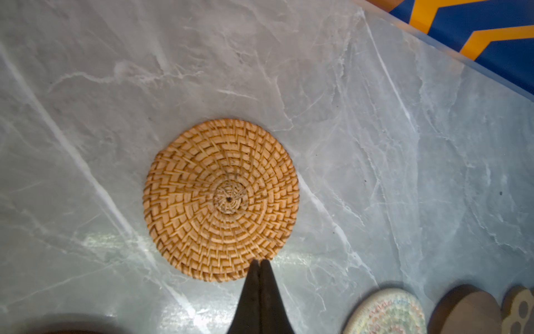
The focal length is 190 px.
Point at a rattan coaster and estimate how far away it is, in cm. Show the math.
Position in the image: (221, 196)
Endpoints: (154, 242), (289, 157)
Size in the image = √((289 − 154)² + (242 − 157)²) = 160 px
Actual size ≈ 10.5 cm
Distance = focal length × actual size ÷ size in the image = 190 × 10.5 ÷ 160 = 12.5 cm
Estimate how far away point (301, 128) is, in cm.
14.9
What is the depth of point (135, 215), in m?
0.121
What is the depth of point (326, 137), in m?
0.156
